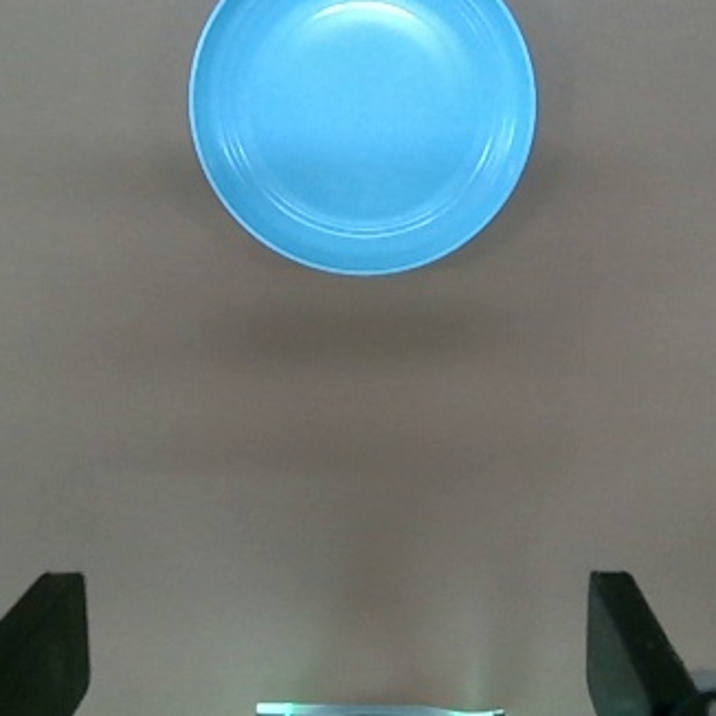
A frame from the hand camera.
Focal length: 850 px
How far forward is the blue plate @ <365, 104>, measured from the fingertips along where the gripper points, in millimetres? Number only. 351
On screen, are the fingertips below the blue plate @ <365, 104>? yes
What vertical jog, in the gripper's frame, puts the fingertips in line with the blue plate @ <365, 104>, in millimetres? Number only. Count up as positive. 129
